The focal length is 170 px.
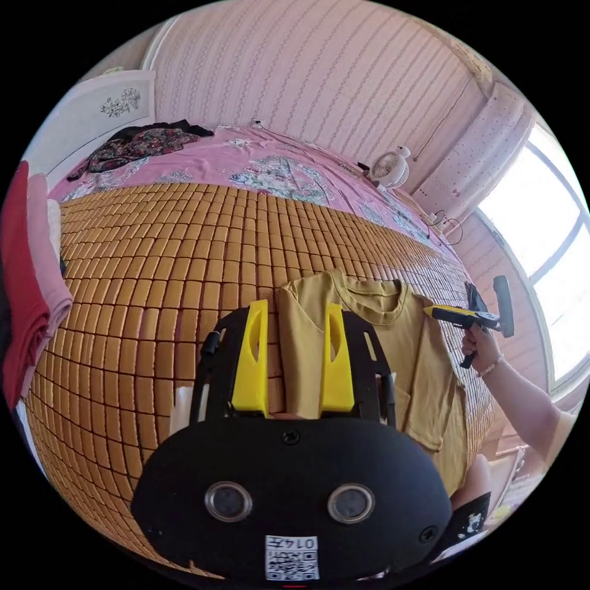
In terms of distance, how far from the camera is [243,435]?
1.75 inches

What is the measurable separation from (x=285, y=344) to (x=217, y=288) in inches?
4.33

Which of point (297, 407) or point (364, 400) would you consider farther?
point (297, 407)

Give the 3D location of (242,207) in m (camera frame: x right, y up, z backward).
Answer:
(-0.114, 0.188, -0.310)

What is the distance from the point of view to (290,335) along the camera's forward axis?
8.05 inches

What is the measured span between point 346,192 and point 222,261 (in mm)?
555

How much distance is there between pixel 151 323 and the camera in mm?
153

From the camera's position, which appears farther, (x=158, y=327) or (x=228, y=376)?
(x=158, y=327)

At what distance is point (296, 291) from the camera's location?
0.798 feet

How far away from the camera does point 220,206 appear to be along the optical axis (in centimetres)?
29.0

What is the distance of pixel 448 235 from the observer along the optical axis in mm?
1147

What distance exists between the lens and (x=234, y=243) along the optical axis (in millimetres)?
253

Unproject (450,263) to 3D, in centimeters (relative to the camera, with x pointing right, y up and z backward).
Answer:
(80.1, 19.6, -68.9)

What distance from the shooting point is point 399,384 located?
0.229 meters

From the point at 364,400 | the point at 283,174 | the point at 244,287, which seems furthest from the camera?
the point at 283,174

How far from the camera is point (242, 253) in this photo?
24.9cm

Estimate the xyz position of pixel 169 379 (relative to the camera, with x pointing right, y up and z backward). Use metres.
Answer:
(-0.131, -0.080, -0.136)

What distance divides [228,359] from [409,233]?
780mm

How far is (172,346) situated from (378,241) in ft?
1.613

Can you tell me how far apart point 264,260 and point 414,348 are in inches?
12.36

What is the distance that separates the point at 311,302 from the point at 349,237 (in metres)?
0.223

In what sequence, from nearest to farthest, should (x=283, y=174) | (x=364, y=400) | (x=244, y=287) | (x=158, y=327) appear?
1. (x=364, y=400)
2. (x=158, y=327)
3. (x=244, y=287)
4. (x=283, y=174)
